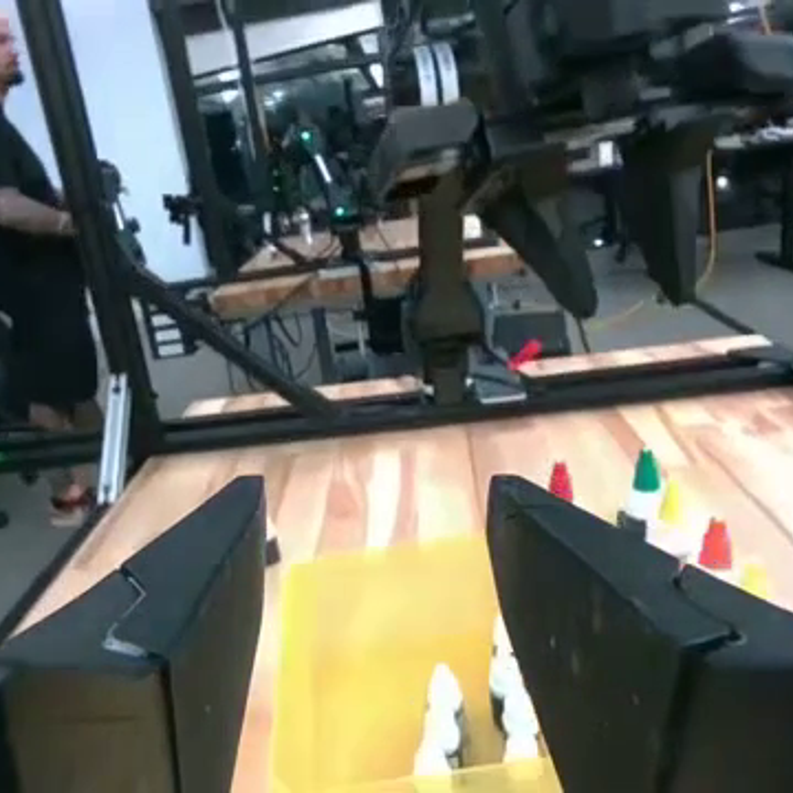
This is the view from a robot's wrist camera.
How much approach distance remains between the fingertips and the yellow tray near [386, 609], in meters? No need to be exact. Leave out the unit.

0.30

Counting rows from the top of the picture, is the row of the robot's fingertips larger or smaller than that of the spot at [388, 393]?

larger

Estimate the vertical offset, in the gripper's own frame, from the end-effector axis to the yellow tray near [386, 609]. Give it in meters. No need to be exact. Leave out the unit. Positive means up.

-0.25

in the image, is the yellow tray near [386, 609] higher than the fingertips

no

